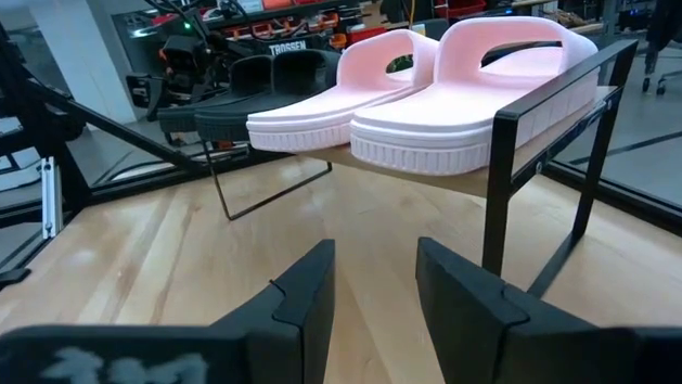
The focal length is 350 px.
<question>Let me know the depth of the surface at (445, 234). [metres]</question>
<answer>0.395 m, roughly.</answer>
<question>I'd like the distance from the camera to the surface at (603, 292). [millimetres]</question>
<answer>It's roughly 283 mm from the lens.</answer>
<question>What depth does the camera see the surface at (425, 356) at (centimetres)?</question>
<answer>Somewhere near 25.9 cm.</answer>
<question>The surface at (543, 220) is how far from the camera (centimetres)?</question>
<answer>It's 38.7 cm away.</answer>
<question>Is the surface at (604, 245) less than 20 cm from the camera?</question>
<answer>No</answer>
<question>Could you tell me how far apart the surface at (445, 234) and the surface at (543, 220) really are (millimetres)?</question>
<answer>That's roughly 109 mm.</answer>
